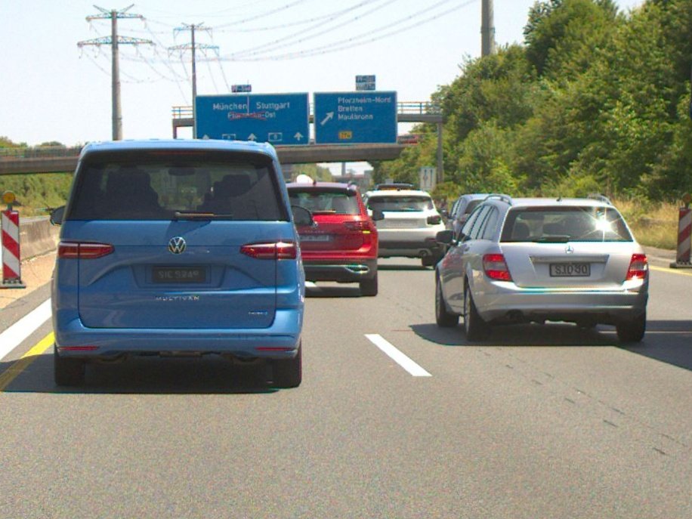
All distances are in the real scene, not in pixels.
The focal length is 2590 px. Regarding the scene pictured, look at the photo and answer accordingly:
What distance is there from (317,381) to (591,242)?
20.1 feet

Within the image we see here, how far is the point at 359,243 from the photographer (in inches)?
1424

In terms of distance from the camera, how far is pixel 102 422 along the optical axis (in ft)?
54.7

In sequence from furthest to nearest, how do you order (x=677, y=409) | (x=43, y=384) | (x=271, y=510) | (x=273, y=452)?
(x=43, y=384)
(x=677, y=409)
(x=273, y=452)
(x=271, y=510)

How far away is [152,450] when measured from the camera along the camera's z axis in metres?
14.9

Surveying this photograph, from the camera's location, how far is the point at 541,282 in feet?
81.3

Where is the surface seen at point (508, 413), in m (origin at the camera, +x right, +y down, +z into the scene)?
(1.08, 1.03, 17.45)

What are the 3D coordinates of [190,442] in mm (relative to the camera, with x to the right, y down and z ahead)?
(-935, 1093, 15553)

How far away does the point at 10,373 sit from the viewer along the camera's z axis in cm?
2076

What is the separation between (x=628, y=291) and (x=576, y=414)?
746 centimetres

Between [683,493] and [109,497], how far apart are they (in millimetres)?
2866

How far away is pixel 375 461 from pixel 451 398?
4346 millimetres

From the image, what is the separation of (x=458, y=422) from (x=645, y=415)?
1.35 m

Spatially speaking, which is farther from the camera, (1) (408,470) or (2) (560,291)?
(2) (560,291)

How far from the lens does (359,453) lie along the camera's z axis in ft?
49.8

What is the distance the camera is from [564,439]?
51.7ft

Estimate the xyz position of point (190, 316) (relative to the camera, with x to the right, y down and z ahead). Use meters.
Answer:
(-1.13, 0.41, 18.75)

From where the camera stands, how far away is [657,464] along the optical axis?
14339 millimetres

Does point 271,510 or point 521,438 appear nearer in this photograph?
point 271,510

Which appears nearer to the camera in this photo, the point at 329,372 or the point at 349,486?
the point at 349,486

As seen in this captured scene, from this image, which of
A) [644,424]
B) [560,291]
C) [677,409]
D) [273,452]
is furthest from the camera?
[560,291]

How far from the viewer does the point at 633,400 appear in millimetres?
18727

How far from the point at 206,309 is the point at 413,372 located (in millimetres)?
2945
